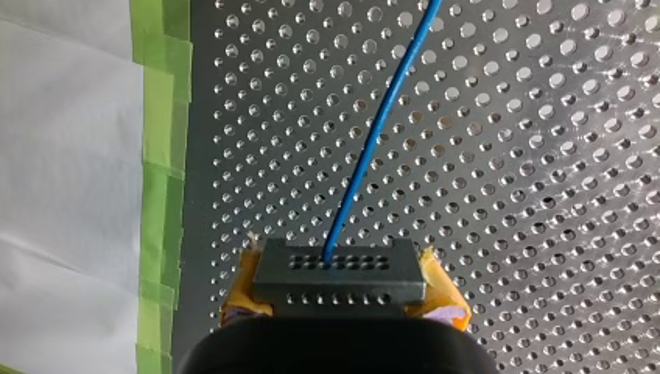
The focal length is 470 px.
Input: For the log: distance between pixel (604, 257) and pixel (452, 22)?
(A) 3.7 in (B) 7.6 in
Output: (B) 7.6 in
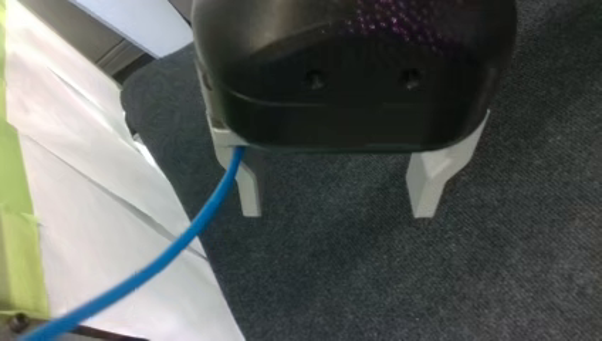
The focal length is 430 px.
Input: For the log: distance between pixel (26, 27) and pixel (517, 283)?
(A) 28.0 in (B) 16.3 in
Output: (A) 28.0 in
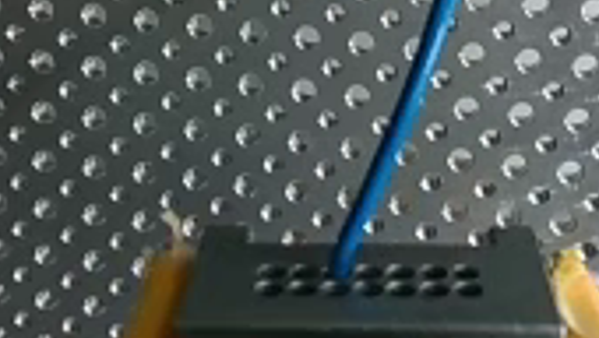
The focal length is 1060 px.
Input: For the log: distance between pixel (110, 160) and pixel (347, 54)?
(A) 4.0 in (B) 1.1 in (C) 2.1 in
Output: (A) 4.0 in
